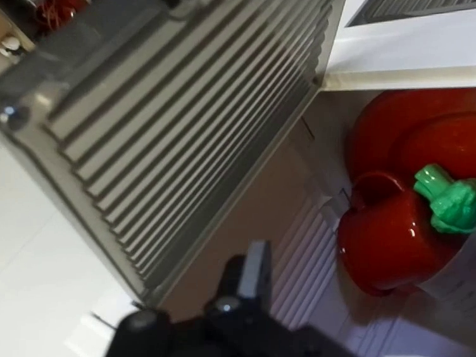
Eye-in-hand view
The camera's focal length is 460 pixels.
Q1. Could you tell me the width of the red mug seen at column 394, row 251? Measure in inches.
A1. Looks like 4 in.

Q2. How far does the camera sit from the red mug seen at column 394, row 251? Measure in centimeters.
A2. Its depth is about 40 cm.

